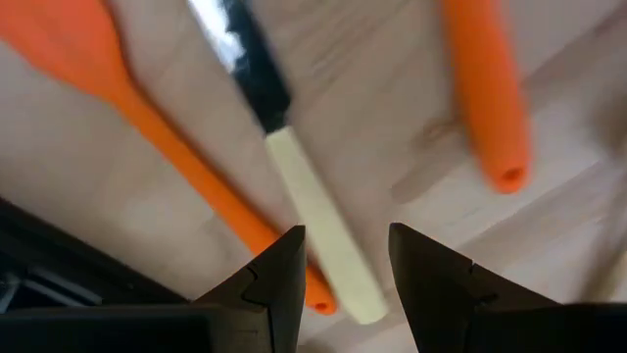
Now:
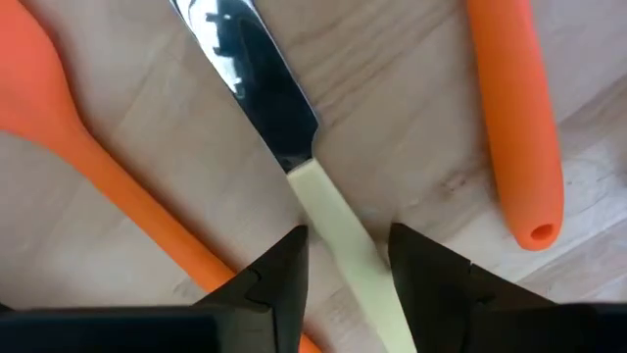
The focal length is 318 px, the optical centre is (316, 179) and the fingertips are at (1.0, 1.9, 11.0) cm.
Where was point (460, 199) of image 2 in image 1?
[441, 149]
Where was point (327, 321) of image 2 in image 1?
[326, 260]
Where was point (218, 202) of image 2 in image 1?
[238, 147]
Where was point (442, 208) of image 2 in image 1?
[425, 156]
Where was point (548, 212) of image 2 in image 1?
[517, 157]
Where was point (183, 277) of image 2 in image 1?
[209, 216]
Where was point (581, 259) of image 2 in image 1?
[555, 202]
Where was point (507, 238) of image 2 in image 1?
[484, 184]
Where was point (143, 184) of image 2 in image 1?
[178, 132]
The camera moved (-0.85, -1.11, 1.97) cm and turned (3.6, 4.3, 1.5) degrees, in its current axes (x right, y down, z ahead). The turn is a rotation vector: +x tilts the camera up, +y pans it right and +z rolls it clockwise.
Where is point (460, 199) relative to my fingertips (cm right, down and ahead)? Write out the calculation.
Match in image 1: (441, 149)
Lens distortion: small
Corrected for the turn = (441, 149) rotated by (-3.6, -4.3, -1.5) degrees = (413, 167)
Disparity in x = 413 - 460 = -47 px
Pixels from centre = 413 - 316 = 97 px
Depth = (focal length * move right - pixels from centre * move ahead) / disparity = (318 * (-0.85) - 97 * 1.97) / (-47) = (-270.3 - 191.09) / (-47) = -461.39 / (-47) = 9.8 cm
Right of the camera = (x - centre x) * depth / focal length = (460 - 316) * 9.8 / 318 = 4.4 cm
Down from the camera = (y - centre y) * depth / focal length = (199 - 179) * 9.8 / 318 = 0.6 cm
Offset = (right, down, depth) - fingertips = (4.4, 0.6, 9.8) - (1.0, 1.9, 11.0) = (3.4, -1.3, -1.2) cm
If I closed now, would that point be between the fingertips? maybe
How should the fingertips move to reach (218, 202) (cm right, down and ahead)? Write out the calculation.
Match in image 1: (238, 147)
Lens distortion: small
Corrected for the turn = (238, 147) rotated by (-3.6, -4.3, -1.5) degrees = (212, 169)
Disparity in y = 169 - 202 = -33 px
Pixels from centre = 169 - 179 = -10 px
Depth = (focal length * move down - pixels from centre * move ahead) / disparity = (318 * (-1.11) - (-10) * 1.97) / (-33) = (-352.98 - (-19.7)) / (-33) = -333.28 / (-33) = 10.1 cm
Right of the camera = (x - centre x) * depth / focal length = (218 - 316) * 10.1 / 318 = -3.1 cm
Down from the camera = (y - centre y) * depth / focal length = (202 - 179) * 10.1 / 318 = 0.7 cm
Offset = (right, down, depth) - fingertips = (-3.1, 0.7, 10.1) - (1.0, 1.9, 11.0) = (-4.1, -1.2, -0.9) cm
If I closed now, would that point be between the fingertips? maybe
